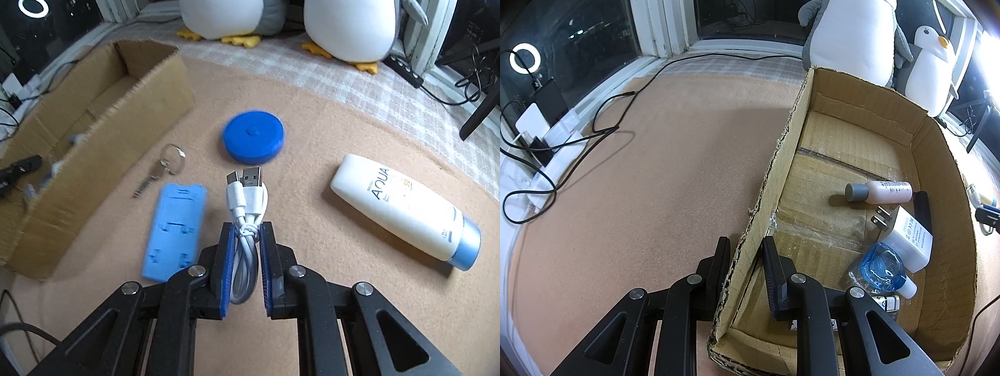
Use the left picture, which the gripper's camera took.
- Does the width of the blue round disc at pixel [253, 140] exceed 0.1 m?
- No.
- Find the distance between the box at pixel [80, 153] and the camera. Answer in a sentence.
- Looking through the camera, the box at pixel [80, 153] is about 0.121 m away.
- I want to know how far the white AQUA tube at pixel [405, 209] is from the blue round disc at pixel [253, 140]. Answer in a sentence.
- The Euclidean distance from the white AQUA tube at pixel [405, 209] to the blue round disc at pixel [253, 140] measures 0.124 m.
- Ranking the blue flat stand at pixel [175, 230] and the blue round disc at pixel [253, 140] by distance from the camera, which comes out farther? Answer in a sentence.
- In terms of distance to the camera, between the blue flat stand at pixel [175, 230] and the blue round disc at pixel [253, 140] the larger belongs to the blue round disc.
